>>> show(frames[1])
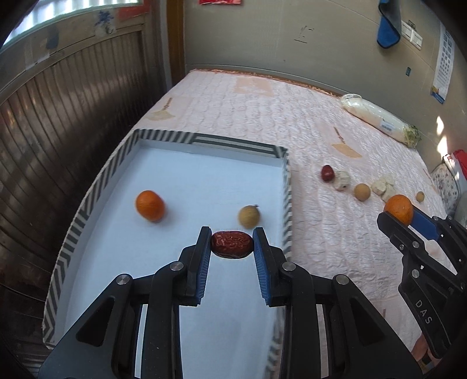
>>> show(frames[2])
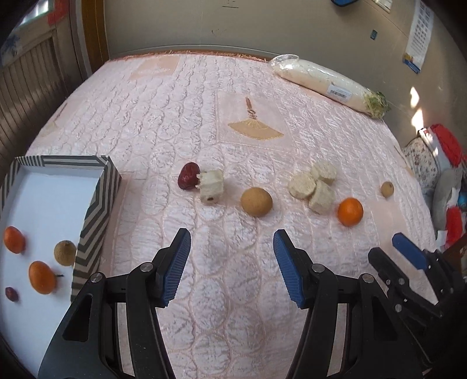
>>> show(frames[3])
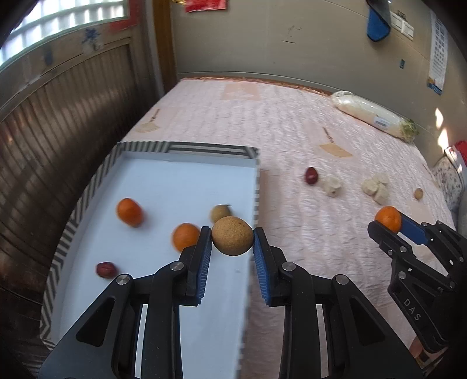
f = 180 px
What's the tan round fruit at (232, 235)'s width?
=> 1 inch.
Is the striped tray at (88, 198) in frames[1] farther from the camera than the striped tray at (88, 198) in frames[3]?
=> No.
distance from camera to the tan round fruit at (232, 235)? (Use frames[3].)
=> 4 inches.
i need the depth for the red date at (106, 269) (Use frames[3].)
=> 6 inches.
